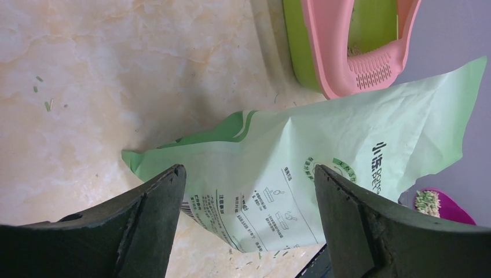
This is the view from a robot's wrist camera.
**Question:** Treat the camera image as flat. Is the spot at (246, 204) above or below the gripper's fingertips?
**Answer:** below

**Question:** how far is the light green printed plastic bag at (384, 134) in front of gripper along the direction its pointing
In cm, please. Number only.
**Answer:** 4.8

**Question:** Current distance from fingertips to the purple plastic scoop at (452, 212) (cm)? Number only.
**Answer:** 29.9

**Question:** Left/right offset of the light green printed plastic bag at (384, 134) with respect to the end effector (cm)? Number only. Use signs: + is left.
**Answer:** -10.6

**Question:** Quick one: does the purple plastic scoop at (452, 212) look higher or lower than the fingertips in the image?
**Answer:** lower

